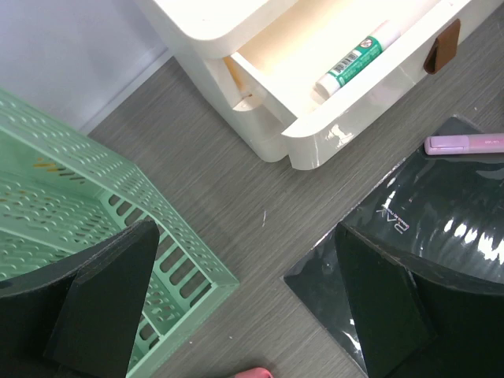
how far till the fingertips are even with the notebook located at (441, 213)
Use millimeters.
131 mm.

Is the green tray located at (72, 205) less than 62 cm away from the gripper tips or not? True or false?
True.

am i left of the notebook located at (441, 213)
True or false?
True.

